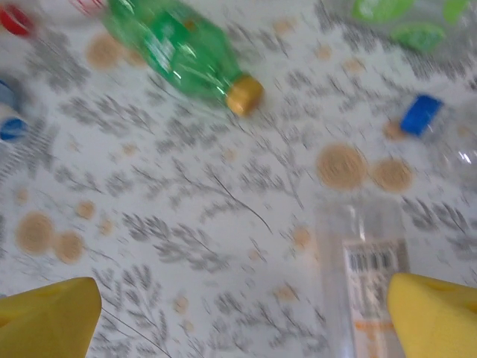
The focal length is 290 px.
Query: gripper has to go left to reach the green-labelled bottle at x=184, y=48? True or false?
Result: True
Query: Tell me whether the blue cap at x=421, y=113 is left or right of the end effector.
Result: Right
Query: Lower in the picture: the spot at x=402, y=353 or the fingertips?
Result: The spot at x=402, y=353
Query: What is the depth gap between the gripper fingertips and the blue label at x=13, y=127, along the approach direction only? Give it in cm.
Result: 20.0 centimeters
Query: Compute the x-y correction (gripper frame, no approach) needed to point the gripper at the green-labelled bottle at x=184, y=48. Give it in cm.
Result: Left: 4.2 centimeters, up: 6.9 centimeters
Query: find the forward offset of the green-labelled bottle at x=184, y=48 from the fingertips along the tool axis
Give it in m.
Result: 0.169 meters
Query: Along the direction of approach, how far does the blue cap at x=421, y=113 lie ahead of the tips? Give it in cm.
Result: 13.7 centimeters
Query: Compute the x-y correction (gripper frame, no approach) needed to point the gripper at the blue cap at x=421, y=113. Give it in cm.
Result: Right: 13.0 centimeters, up: 2.6 centimeters
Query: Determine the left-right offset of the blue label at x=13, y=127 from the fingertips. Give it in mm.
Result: Left: 214 millimeters
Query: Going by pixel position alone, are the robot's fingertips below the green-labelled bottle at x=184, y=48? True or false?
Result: True
